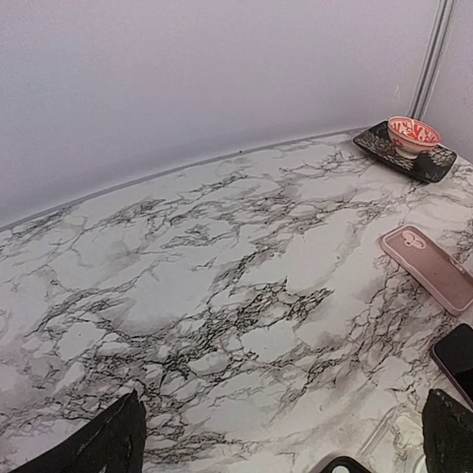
Q1. What's the sideways direction that gets the gripper in line with the pink case at (439, 273)? Answer in JSON.
A1. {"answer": "right"}

Q2. Is the straight-line distance from the robot's fingertips to the phone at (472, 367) more than 8 inches? Answer in JSON.
A2. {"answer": true}

Q3. Does forward motion of 30 inches put the gripper's fingertips on the far side of the point level with the pink case at (439, 273)? Answer in JSON.
A3. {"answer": true}

